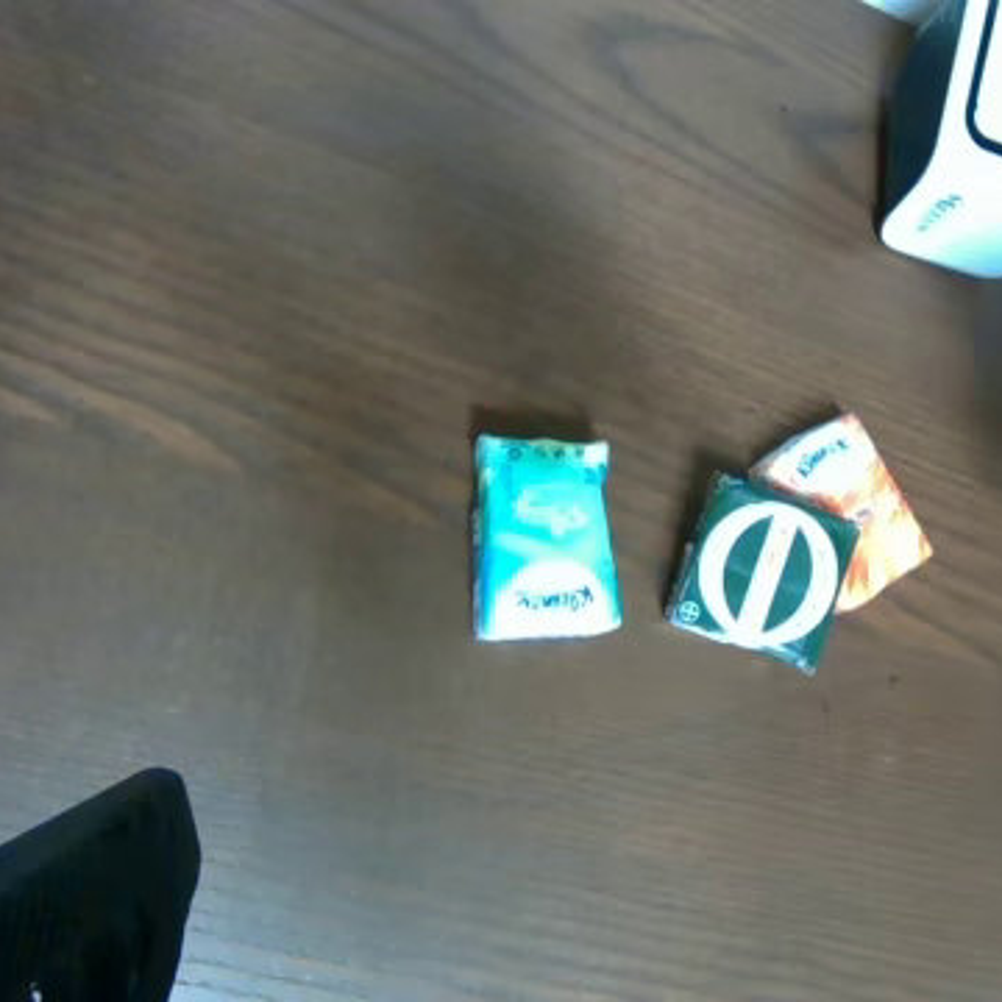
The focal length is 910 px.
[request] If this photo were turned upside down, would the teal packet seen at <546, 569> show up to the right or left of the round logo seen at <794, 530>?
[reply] right
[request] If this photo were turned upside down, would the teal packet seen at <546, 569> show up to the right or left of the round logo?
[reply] right
